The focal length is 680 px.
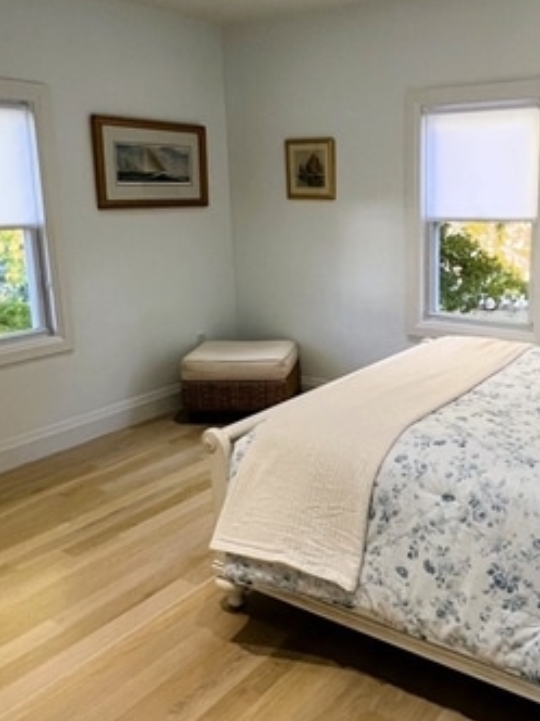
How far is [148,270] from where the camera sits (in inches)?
182

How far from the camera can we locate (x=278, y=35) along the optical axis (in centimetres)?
440

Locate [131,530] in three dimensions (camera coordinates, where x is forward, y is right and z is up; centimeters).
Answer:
(328, -58, -75)

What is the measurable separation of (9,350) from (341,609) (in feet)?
8.43

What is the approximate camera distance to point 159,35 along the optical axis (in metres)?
4.37

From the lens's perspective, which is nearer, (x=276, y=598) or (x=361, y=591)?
(x=361, y=591)

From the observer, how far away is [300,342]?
4.93 meters

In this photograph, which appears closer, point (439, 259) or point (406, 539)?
point (406, 539)

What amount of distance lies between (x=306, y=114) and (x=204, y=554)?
284 centimetres

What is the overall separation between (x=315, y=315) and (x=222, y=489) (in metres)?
2.40

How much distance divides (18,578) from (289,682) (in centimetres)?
130

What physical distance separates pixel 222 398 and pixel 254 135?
6.00 feet

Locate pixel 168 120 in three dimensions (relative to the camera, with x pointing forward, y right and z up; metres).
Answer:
(4.53, -0.62, 1.58)

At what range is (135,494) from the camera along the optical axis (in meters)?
3.66

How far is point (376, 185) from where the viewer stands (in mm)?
4190

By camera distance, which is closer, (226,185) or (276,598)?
(276,598)

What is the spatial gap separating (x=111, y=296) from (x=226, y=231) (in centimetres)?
105

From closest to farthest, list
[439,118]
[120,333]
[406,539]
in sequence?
[406,539], [439,118], [120,333]

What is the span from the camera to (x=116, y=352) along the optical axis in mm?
4562

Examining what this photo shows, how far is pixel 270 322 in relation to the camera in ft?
16.7

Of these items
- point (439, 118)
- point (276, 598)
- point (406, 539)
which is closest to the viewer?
point (406, 539)

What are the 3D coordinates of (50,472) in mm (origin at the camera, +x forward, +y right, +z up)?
(4054, -1146, -594)

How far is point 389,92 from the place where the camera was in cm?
397
